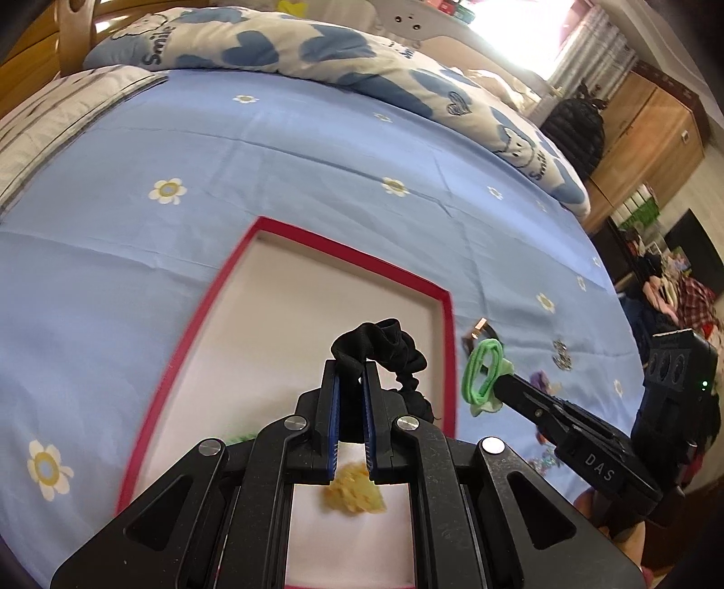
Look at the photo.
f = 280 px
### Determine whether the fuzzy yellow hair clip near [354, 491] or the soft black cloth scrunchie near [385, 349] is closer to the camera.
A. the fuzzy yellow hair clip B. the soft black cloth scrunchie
B. the soft black cloth scrunchie

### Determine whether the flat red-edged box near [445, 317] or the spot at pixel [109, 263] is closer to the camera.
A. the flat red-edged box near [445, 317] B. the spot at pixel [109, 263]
B. the spot at pixel [109, 263]

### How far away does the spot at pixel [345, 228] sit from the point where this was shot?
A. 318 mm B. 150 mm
A. 318 mm

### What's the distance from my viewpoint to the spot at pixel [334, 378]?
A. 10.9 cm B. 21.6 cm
A. 10.9 cm

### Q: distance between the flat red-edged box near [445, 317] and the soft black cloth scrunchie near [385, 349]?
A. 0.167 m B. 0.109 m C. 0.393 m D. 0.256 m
A. 0.167 m

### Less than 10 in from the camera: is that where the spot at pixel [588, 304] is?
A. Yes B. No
B. No

